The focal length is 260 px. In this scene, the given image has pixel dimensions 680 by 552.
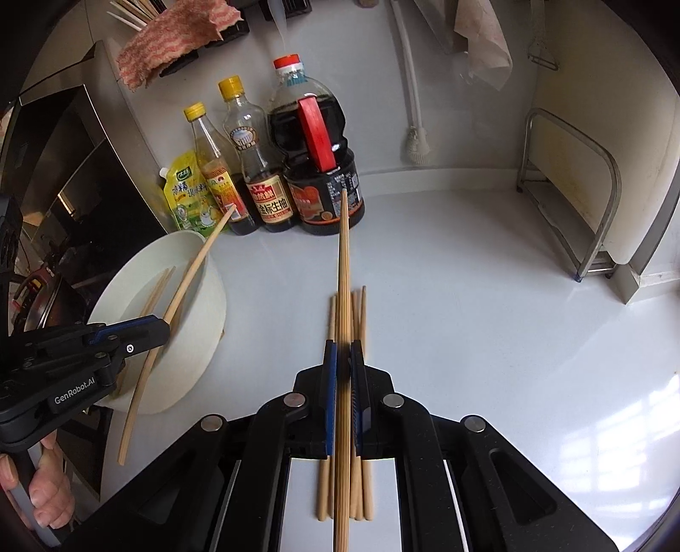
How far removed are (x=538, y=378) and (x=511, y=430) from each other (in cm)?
6.0

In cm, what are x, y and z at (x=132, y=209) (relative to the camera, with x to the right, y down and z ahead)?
(-41.1, -15.6, 37.4)

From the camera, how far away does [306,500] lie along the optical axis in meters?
0.170

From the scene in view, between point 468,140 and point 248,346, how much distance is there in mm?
438

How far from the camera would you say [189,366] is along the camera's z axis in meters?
0.238

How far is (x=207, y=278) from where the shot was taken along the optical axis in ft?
0.865

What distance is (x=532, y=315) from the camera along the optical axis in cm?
23.1

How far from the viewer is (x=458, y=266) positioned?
0.968 ft

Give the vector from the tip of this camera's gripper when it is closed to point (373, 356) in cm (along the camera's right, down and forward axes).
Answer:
(3.1, 3.0, 12.0)

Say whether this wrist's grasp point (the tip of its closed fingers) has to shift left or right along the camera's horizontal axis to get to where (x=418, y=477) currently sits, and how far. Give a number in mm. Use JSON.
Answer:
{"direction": "right", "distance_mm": 16}

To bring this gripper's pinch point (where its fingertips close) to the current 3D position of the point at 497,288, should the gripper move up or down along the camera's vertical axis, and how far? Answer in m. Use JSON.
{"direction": "up", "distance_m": 0.037}

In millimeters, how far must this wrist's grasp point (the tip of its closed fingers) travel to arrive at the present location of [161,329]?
128

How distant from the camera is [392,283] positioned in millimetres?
301

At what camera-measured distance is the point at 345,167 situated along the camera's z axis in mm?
311

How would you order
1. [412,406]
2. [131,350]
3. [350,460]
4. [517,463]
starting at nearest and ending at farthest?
[517,463], [412,406], [350,460], [131,350]

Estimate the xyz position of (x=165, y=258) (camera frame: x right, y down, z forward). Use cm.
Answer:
(-30.7, -5.3, 38.1)

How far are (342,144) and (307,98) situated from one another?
3.34 inches

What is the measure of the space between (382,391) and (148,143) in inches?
22.37

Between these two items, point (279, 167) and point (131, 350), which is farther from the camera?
point (279, 167)

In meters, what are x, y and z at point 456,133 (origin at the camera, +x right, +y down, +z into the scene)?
(0.179, -0.243, 0.328)

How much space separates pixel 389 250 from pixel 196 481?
0.325m

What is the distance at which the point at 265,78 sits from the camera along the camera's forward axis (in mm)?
283

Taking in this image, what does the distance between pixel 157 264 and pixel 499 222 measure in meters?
0.568

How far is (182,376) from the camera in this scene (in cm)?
23.1

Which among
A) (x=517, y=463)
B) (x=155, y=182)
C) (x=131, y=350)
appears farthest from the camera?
(x=155, y=182)

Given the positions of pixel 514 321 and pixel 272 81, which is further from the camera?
pixel 272 81
